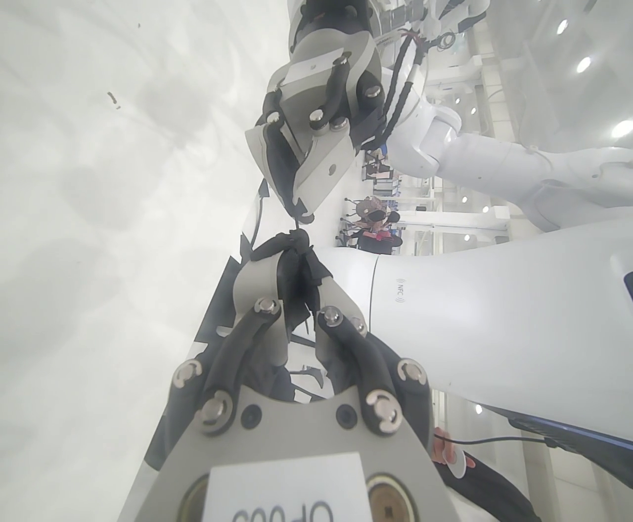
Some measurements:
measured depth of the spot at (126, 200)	0.207 m
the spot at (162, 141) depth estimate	0.233 m
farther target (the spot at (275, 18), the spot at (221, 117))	The spot at (275, 18)
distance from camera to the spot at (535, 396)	0.244 m
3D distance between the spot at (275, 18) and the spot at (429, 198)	5.045 m
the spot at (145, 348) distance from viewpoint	0.241 m
